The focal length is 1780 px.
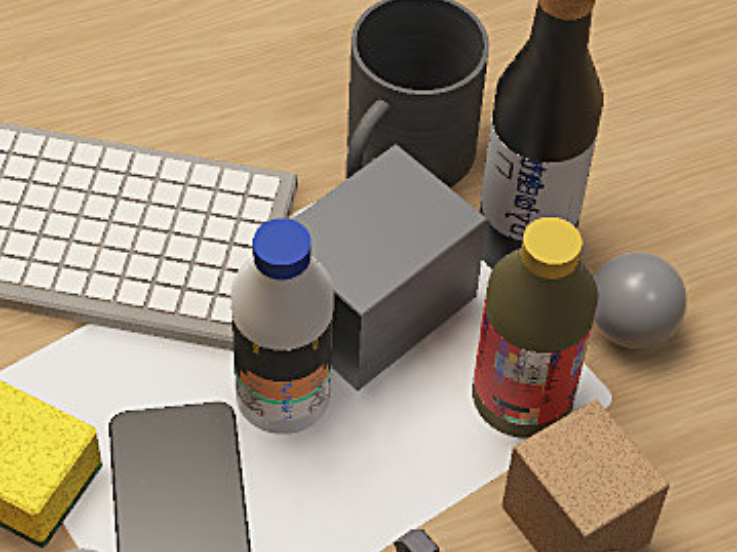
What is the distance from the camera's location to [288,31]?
1197 mm

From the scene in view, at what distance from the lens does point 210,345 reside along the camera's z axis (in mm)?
1045

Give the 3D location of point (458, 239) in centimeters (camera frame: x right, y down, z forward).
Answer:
(5.1, -2.1, 100.2)

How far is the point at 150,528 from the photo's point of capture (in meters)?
0.969

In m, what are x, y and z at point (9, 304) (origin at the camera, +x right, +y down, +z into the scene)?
(-0.213, 0.017, 1.052)

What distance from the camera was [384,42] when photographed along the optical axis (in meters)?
1.111

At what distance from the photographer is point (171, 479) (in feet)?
3.239

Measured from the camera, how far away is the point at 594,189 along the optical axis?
112.6 centimetres

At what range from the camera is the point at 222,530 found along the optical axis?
97.0cm

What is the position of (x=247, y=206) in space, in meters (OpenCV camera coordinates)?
(-0.074, -0.043, 1.088)

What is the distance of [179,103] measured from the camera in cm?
115.6

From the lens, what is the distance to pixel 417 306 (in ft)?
3.341
